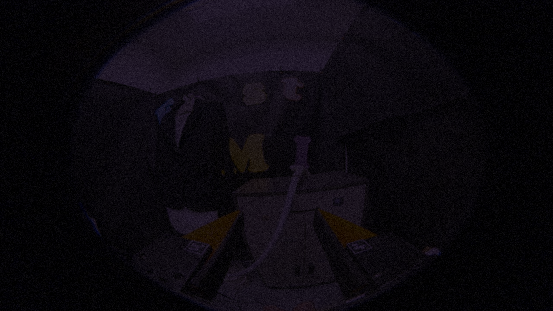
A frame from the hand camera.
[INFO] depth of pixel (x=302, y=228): 46.2 centimetres
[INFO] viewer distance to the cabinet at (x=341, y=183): 45.8 centimetres
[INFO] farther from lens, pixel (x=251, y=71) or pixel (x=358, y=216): pixel (x=251, y=71)
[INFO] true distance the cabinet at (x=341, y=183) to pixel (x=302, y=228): 24.3 centimetres
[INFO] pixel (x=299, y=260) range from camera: 45.7 centimetres
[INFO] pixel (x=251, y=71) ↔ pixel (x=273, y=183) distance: 121.1 centimetres
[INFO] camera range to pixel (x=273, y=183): 60.9 centimetres
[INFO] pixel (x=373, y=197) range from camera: 66.7 centimetres
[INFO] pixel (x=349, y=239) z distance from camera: 8.0 centimetres
